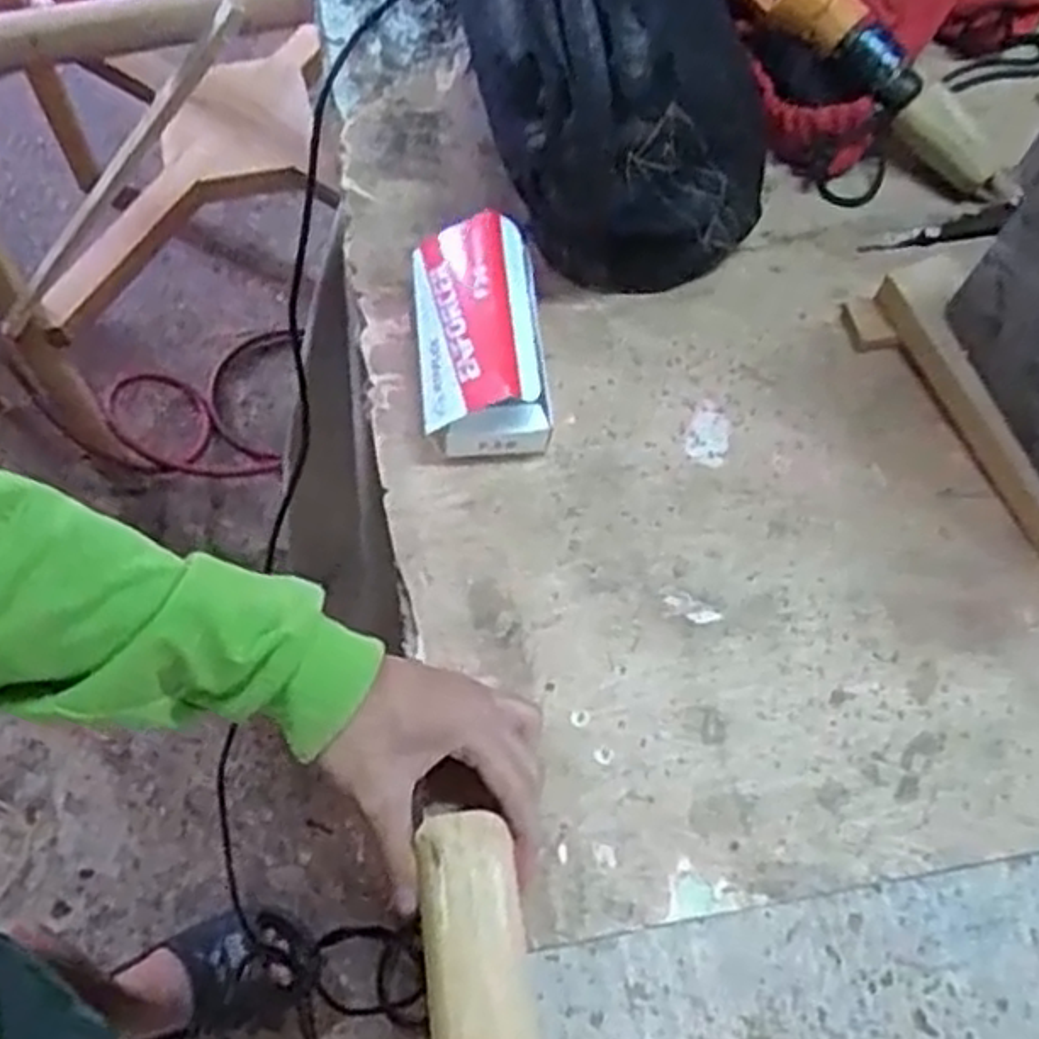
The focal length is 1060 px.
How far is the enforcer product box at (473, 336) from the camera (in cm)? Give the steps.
Edge pixels: (479, 212), (507, 459)
Actual size ~ 14.8 cm
Size in the image = sqrt((507 - 479)**2 + (459 - 212)**2) = 249 px
Distance = focal length * actual size / size in the image = 1060 * 14.8 / 249 = 63.0 cm
